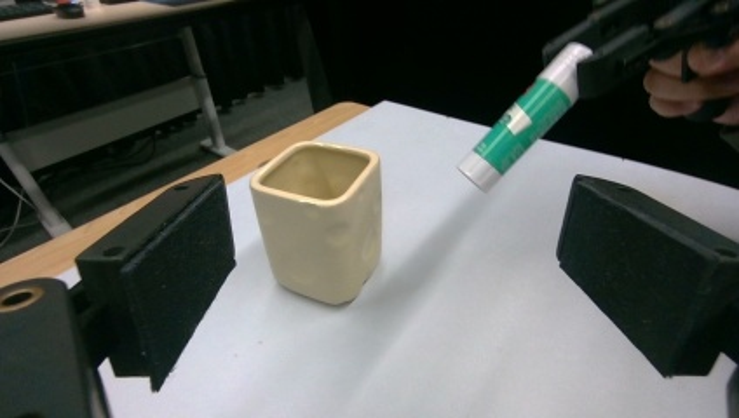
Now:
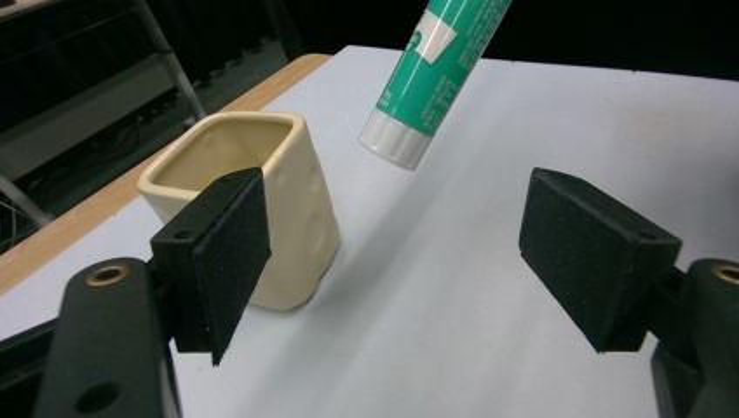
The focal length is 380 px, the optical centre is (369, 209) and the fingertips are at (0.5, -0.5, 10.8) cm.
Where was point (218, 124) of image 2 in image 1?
[306, 149]
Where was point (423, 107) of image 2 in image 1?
[503, 157]
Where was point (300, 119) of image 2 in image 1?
[376, 155]
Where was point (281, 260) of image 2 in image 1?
[343, 261]
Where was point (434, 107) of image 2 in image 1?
[509, 158]
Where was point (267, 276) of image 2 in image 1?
[325, 274]
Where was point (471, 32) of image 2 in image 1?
[539, 122]
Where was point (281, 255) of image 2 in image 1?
[347, 255]
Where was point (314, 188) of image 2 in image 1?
[376, 209]
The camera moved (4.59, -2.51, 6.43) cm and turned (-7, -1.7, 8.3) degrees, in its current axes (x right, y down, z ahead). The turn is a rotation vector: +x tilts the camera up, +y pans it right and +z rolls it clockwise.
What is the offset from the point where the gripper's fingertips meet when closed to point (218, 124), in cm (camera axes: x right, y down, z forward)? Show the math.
Match in image 1: (306, 149)
Lens distortion: small
With the camera's turn undone = (306, 149) rotated by (7, 1.7, -8.3) degrees = (304, 110)
Parallax in x = 304 - 218 = 86 px
Pixels from centre = 304 - 369 = -65 px
Depth = (focal length * move right - pixels from centre * move ahead) / parallax = (380 * 4.59 - (-65) * 6.43) / 86 = (1744.2 - (-417.95)) / 86 = 2162.15 / 86 = 25.1 cm
Right of the camera = (x - centre x) * depth / focal length = (218 - 369) * 25.1 / 380 = -10.0 cm
Down from the camera = (y - centre y) * depth / focal length = (124 - 209) * 25.1 / 380 = -5.6 cm
Offset = (right, down, depth) - fingertips = (-10.0, -5.6, 25.1) - (0.5, -0.5, 10.8) = (-10.5, -5.1, 14.3) cm
Would closing now pinch that exact spot? no
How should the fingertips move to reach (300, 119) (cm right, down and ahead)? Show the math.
Match in image 1: (376, 155)
Lens distortion: small
With the camera's turn undone = (376, 155) rotated by (7, 1.7, -8.3) degrees = (376, 105)
Parallax in x = 376 - 300 = 76 px
Pixels from centre = 376 - 369 = 7 px
Depth = (focal length * move right - pixels from centre * move ahead) / parallax = (380 * 4.59 - 7 * 6.43) / 76 = (1744.2 - 45.01) / 76 = 1699.19 / 76 = 22.4 cm
Right of the camera = (x - centre x) * depth / focal length = (300 - 369) * 22.4 / 380 = -4.1 cm
Down from the camera = (y - centre y) * depth / focal length = (119 - 209) * 22.4 / 380 = -5.3 cm
Offset = (right, down, depth) - fingertips = (-4.1, -5.3, 22.4) - (0.5, -0.5, 10.8) = (-4.6, -4.8, 11.6) cm
Would closing now pinch that exact spot? no
